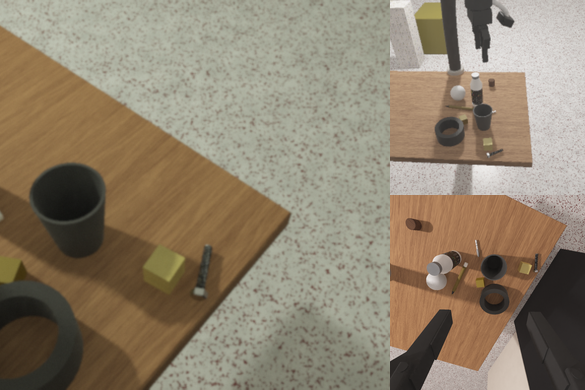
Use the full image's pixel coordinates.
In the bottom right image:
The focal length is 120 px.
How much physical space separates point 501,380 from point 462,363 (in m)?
0.865

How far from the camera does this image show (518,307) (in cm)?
121.0

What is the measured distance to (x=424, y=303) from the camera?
489 millimetres

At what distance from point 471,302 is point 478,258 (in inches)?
7.05

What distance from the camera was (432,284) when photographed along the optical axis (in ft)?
1.228

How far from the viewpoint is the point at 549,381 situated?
0.606 metres

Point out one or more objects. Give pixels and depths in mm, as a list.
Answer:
- cup [493,267]: 403 mm
- bottle [444,263]: 281 mm
- bolt [536,263]: 384 mm
- cube [480,282]: 406 mm
- marker [459,277]: 417 mm
- plug [477,248]: 376 mm

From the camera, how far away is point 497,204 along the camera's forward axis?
32.8 cm

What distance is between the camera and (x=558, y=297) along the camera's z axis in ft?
2.503

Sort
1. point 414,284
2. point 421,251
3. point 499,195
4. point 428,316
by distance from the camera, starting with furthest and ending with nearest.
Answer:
point 428,316 → point 414,284 → point 421,251 → point 499,195

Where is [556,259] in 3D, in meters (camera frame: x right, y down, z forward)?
(0.564, -0.273, 0.944)

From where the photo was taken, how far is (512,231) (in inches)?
14.02

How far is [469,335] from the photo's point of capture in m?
0.558

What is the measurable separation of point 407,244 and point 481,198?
28.1 cm

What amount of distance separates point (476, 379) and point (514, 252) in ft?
6.901

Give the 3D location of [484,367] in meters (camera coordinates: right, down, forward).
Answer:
(-0.048, 1.093, 1.685)

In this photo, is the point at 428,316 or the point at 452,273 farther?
the point at 428,316

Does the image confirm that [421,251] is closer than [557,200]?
Yes
